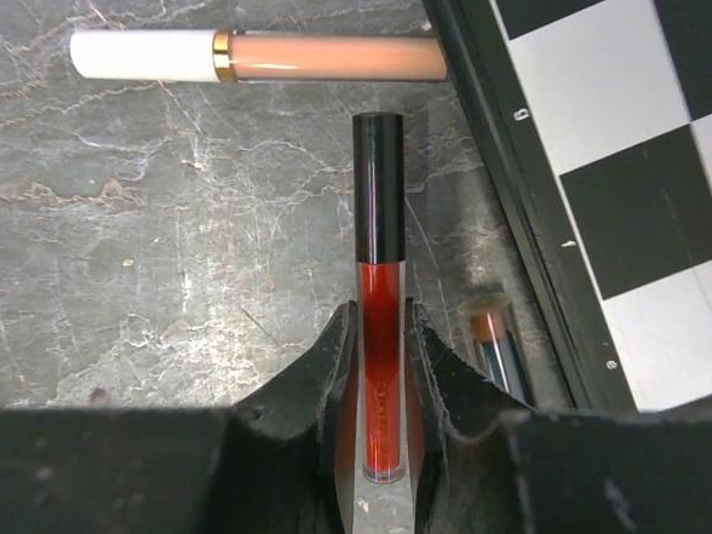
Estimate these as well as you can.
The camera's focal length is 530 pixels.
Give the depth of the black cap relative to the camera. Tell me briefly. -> The depth is 131 millimeters.
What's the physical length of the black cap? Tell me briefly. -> It comes to about 38 millimeters.
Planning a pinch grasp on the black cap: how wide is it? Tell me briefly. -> It measures about 13 millimeters.
